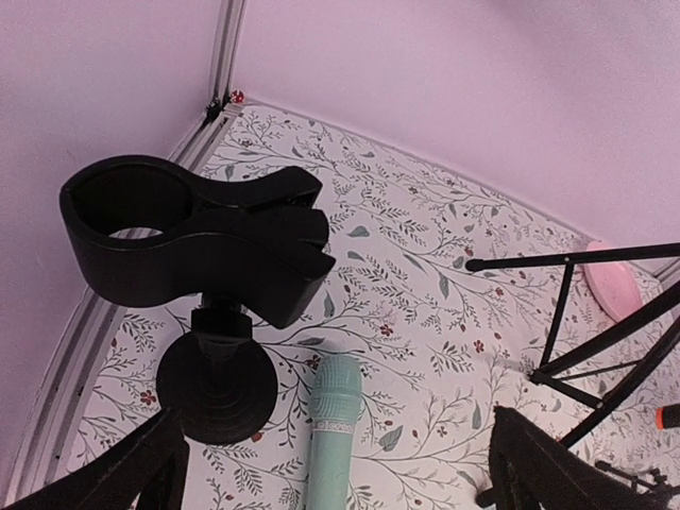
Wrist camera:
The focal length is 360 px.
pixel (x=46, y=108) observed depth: 0.200 m.
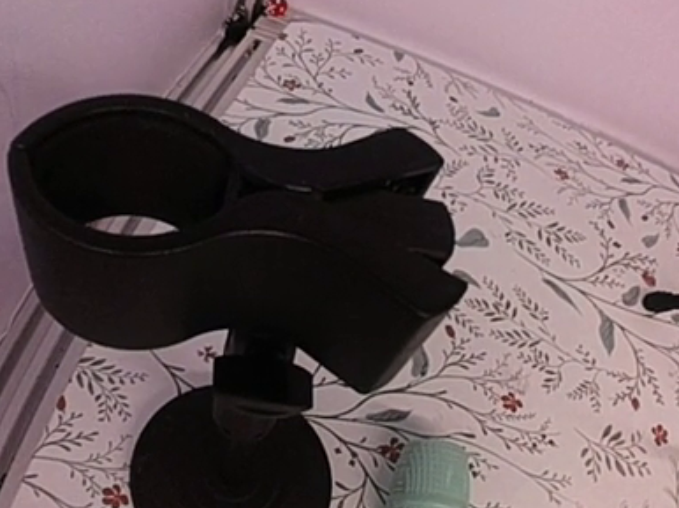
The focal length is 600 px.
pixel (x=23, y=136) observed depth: 0.110 m.
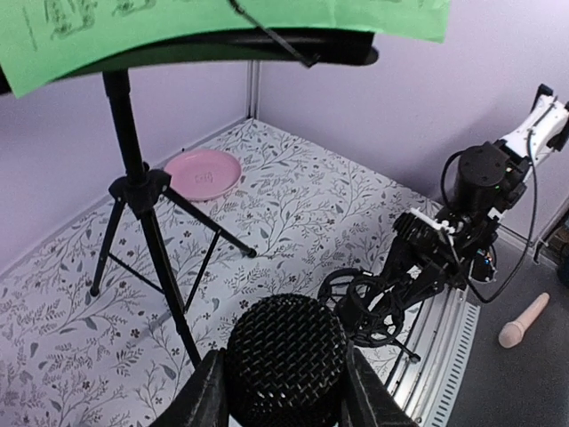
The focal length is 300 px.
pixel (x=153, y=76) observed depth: 0.640 m.
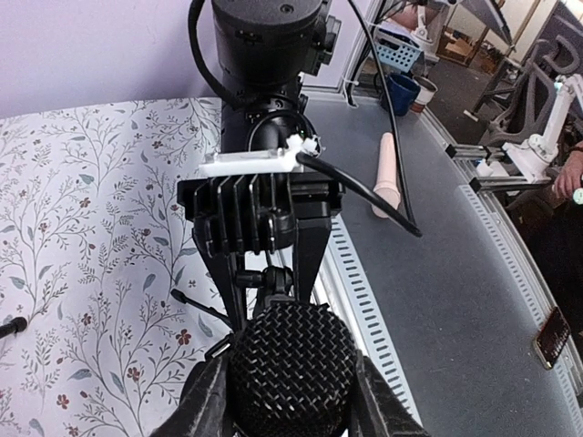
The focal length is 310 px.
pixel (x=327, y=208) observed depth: 0.175 m.
